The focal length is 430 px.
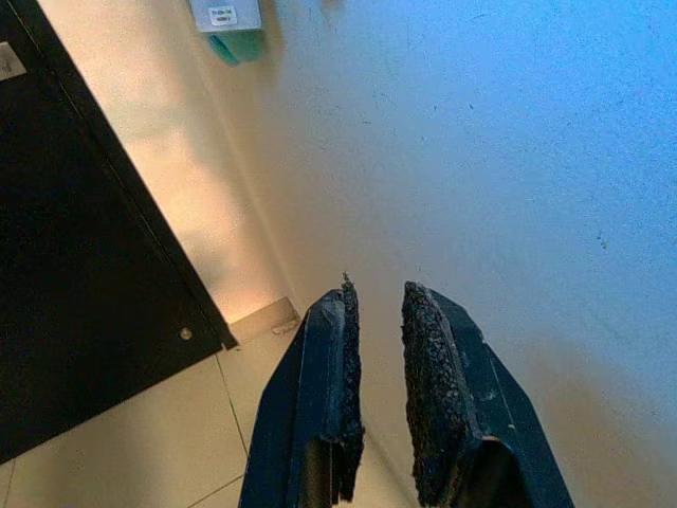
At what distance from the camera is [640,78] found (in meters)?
0.12

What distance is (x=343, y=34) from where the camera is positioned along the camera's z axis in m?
0.29

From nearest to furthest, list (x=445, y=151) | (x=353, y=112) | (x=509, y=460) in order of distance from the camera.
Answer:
(x=509, y=460) < (x=445, y=151) < (x=353, y=112)

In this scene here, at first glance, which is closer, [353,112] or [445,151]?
[445,151]

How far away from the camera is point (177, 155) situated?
0.87m

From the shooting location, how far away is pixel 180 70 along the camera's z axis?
80.0 cm

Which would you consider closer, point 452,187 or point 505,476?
point 505,476

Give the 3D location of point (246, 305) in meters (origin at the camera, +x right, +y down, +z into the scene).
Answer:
(-0.224, 0.143, 1.078)

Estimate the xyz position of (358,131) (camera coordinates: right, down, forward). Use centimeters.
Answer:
(1.8, -9.4, 34.1)

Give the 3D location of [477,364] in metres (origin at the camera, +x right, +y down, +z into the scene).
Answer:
(0.026, 0.021, 0.078)

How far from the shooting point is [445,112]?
8.81 inches

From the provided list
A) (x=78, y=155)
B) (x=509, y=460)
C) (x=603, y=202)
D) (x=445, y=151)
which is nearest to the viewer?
(x=509, y=460)

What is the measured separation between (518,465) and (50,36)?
92.7 centimetres

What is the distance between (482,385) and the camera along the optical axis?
74mm

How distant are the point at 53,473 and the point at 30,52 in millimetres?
862

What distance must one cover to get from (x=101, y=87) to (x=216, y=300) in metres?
0.52

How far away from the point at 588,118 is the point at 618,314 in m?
0.08

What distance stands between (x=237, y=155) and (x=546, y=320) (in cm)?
77.4

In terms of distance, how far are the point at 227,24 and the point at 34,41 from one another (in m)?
0.59

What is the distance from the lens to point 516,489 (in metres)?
0.06

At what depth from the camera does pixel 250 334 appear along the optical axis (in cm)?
109.7

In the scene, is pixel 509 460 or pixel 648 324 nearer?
pixel 509 460

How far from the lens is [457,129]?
22.1cm
